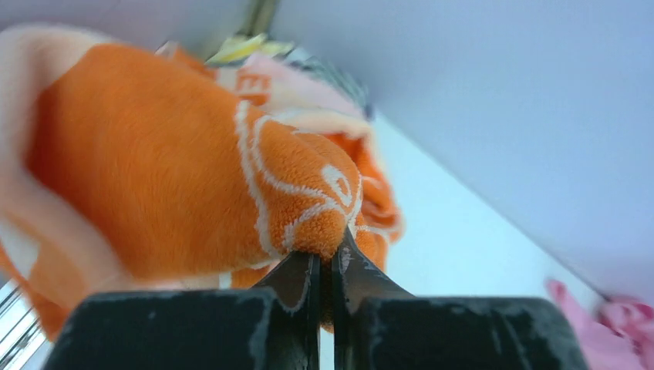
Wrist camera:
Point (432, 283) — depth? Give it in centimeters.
48.1

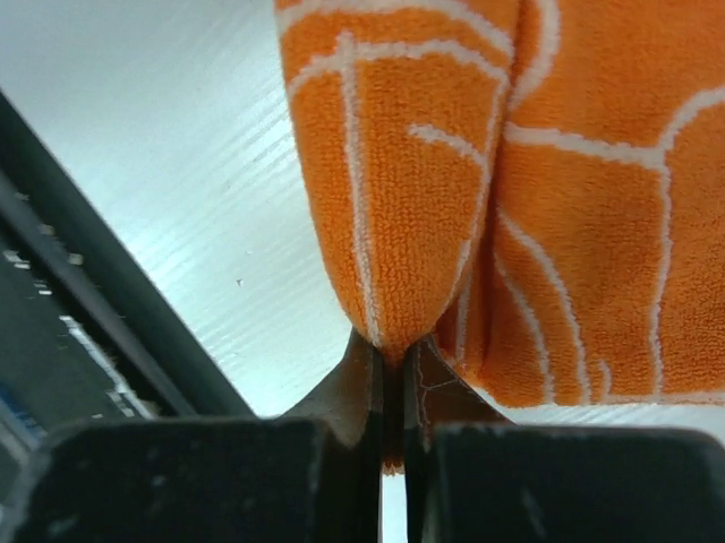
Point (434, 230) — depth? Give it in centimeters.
11.4

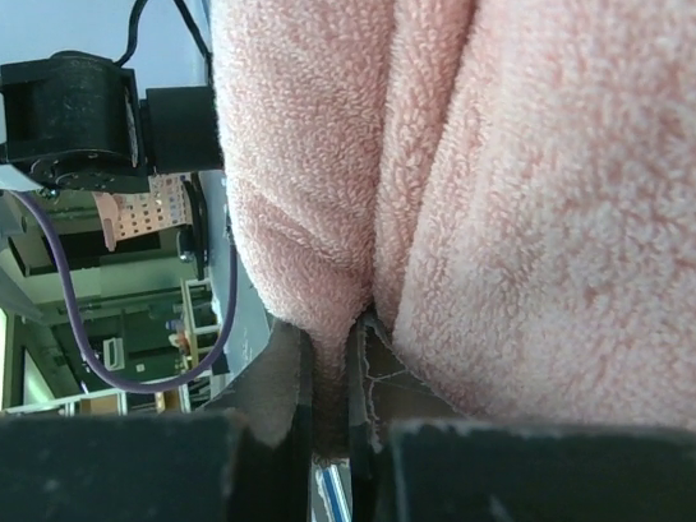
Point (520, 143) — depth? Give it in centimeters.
8.4

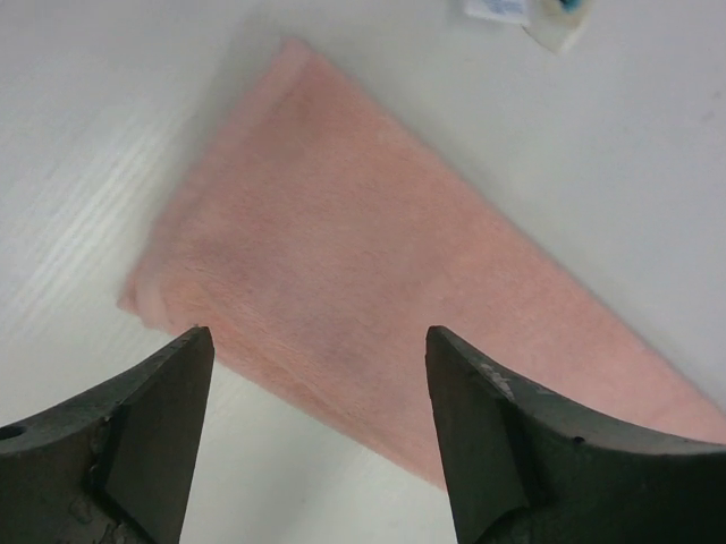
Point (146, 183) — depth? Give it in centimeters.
24.1

